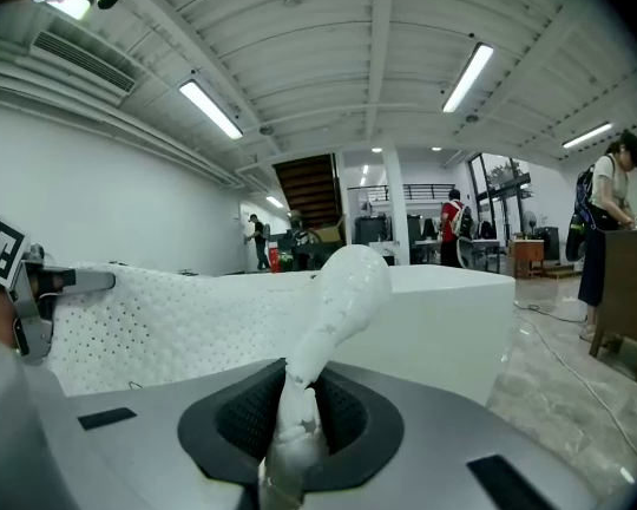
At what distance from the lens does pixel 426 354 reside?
0.411 meters

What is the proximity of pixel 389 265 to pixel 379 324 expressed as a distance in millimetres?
2276

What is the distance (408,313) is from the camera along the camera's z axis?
42.0 centimetres

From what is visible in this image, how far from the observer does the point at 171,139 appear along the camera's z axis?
1.842 meters

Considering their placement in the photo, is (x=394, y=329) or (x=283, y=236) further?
(x=283, y=236)

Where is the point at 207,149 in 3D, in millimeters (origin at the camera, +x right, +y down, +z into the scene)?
(-2011, -2012, 2733)

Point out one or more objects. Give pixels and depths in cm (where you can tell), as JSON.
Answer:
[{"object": "tub", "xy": [434, 320], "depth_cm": 41.1}, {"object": "mat", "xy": [322, 332]}]

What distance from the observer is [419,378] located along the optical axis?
16.20 inches

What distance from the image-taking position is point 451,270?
0.724m

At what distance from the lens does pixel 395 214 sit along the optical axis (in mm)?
2918

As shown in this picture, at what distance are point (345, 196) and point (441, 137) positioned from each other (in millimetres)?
2337

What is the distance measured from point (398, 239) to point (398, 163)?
4.520 feet

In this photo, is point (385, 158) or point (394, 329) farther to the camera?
point (385, 158)

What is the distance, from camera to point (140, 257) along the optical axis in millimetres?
1776

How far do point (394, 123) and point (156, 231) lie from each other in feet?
13.992

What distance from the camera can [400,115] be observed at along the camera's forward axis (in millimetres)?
2492

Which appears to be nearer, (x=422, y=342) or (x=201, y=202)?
(x=422, y=342)

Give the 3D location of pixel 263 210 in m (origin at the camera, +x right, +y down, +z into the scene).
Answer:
(-1.590, -1.317, 5.052)
